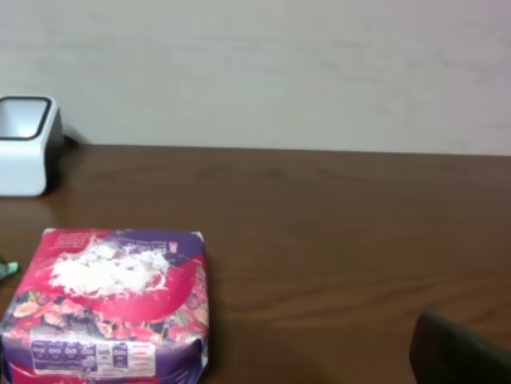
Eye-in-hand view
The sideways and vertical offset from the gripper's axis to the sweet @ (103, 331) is 5.6 cm to the left and 9.7 cm down.
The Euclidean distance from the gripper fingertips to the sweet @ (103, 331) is 16.3 cm.
